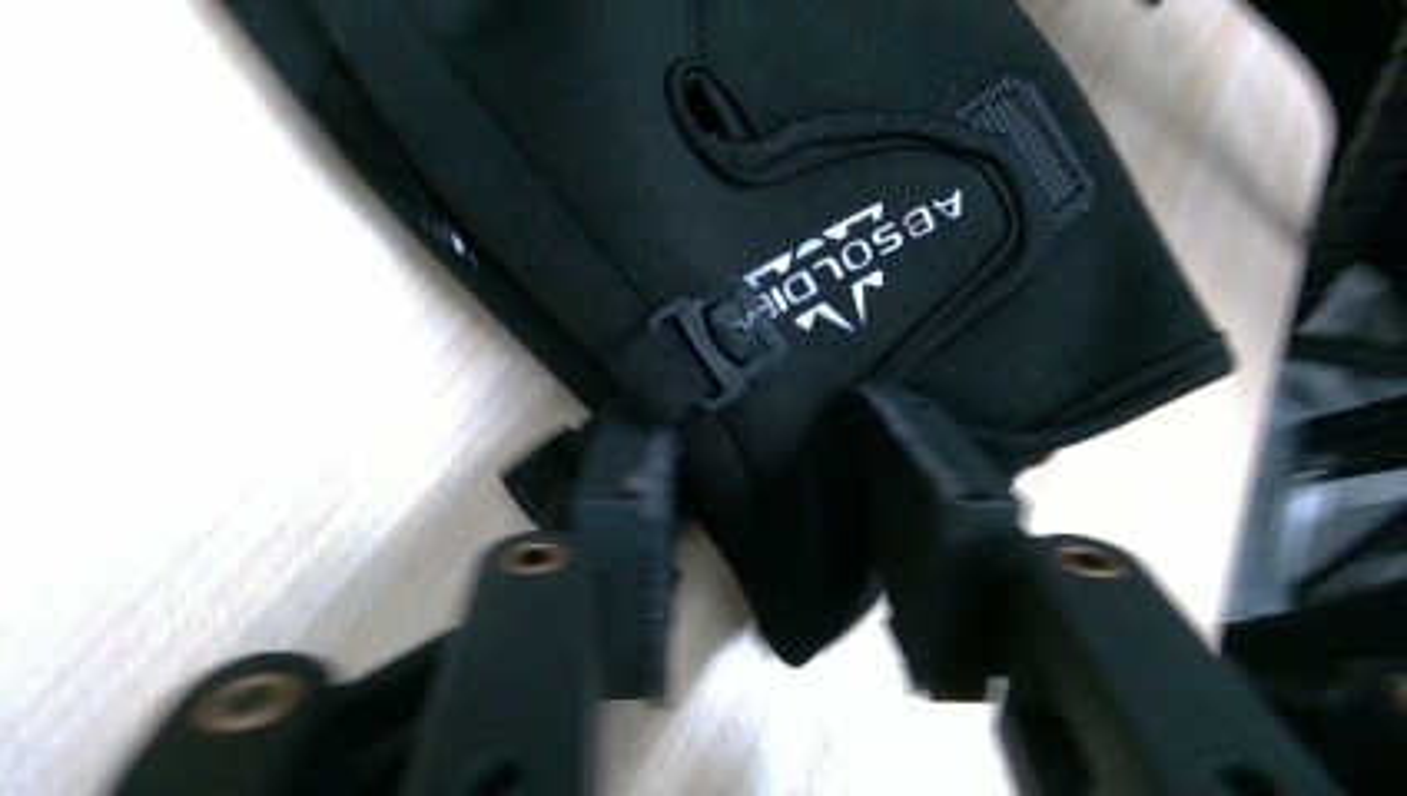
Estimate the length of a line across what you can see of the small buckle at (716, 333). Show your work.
Actual size ≈ 1.3 cm
Edge pixels: (693, 299), (746, 379)
Size in the image = √((746 - 693)² + (379 - 299)²) = 96 px
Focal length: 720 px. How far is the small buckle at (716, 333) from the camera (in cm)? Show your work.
Distance = focal length × actual size / size in the image = 720 × 1.3 / 96 = 9.8 cm
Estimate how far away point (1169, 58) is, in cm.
19.7
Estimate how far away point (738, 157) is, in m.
0.102
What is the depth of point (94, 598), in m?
0.086
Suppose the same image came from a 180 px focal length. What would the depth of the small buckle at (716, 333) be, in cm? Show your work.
Distance = focal length × actual size / size in the image = 180 × 1.3 / 96 = 2.4 cm
